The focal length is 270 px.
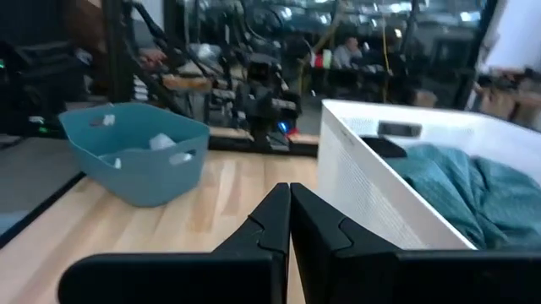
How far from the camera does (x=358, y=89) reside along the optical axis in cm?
364.7

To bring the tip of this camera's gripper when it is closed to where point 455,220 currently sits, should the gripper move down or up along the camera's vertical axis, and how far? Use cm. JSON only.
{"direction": "down", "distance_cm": 5.8}

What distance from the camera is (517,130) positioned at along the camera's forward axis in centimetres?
40.5

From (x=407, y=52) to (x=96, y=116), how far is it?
3.968 metres

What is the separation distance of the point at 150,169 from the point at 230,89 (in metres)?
0.232

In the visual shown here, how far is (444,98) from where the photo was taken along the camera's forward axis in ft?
12.324

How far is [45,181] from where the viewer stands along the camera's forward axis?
1.696 feet

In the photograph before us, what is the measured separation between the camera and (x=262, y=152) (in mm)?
745

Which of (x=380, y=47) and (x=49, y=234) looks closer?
(x=49, y=234)

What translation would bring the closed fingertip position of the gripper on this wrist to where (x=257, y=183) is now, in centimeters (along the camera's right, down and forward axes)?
(-3.8, 4.9, 48.8)

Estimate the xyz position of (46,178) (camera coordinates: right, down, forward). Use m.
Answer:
(-0.434, 0.051, 0.526)

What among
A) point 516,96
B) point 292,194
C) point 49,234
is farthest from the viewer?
point 516,96

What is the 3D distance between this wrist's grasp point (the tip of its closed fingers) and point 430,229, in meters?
0.111

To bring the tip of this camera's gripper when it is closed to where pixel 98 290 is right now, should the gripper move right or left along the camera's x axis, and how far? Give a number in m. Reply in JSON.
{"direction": "left", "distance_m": 0.033}

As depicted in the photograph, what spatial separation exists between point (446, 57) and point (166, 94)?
4047 millimetres

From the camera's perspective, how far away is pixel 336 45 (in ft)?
12.027

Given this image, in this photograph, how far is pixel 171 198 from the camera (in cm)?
49.9

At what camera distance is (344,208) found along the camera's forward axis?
316 millimetres

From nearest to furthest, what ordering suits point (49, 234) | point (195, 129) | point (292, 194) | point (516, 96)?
point (292, 194), point (49, 234), point (195, 129), point (516, 96)

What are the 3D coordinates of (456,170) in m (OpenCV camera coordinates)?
(0.242, 0.023, 0.352)

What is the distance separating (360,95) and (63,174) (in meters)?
3.615

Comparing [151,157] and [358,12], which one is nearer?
[151,157]

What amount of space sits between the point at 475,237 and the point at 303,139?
55.4 centimetres

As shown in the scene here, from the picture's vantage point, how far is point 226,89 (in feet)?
1.856

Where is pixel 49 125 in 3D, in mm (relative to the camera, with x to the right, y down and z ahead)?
(-575, -70, 708)

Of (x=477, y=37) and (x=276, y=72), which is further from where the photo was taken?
(x=477, y=37)

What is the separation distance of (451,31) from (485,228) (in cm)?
417.6
